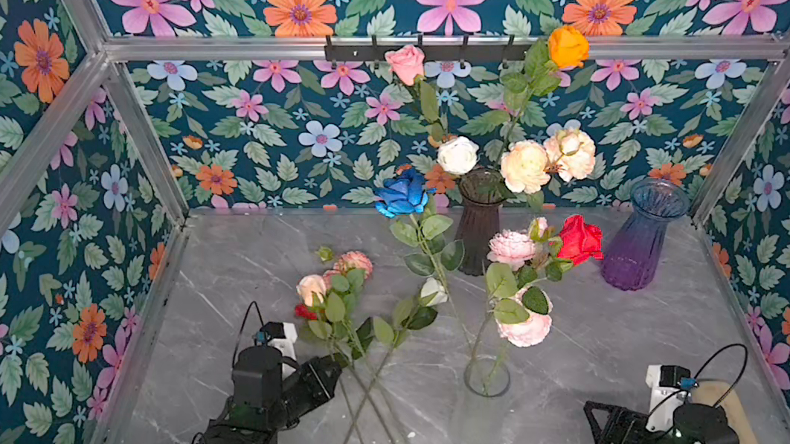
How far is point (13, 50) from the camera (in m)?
0.764
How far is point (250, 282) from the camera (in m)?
1.098
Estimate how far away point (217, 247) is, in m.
1.171
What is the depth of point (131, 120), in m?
1.033
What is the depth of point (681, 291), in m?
1.088
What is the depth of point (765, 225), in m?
1.045
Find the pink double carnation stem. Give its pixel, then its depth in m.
(521, 311), 0.640 m
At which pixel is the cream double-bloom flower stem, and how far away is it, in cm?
(527, 165), 77.6 cm
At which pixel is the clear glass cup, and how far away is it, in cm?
(486, 384), 79.2 cm
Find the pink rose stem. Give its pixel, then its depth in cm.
(406, 62), 84.5 cm
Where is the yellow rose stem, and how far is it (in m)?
(567, 46), 0.861 m
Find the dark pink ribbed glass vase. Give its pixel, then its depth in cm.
(479, 191), 93.0 cm
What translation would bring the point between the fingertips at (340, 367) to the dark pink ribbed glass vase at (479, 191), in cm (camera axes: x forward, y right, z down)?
3.4, 23.3, -29.3
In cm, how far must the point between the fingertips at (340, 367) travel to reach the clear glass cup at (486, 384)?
24.9
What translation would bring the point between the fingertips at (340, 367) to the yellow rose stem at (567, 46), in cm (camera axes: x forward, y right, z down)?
-3.6, 36.4, -51.4
